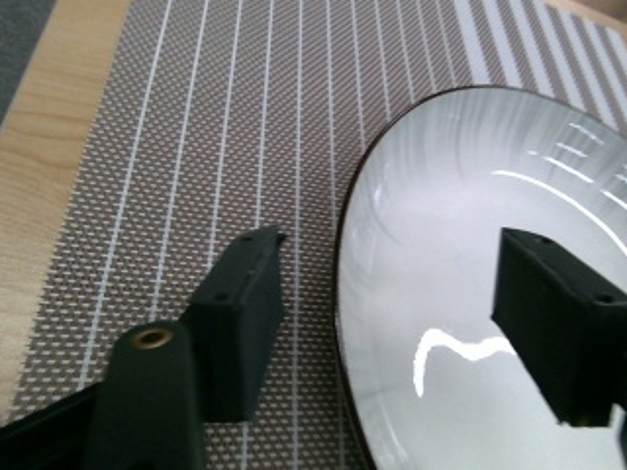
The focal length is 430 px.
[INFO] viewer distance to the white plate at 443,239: 0.147 meters
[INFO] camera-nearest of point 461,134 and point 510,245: Point 510,245
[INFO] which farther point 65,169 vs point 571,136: Point 571,136
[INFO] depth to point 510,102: 0.155 meters
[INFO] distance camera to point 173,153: 0.136 meters
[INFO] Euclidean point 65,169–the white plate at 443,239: 0.118 meters
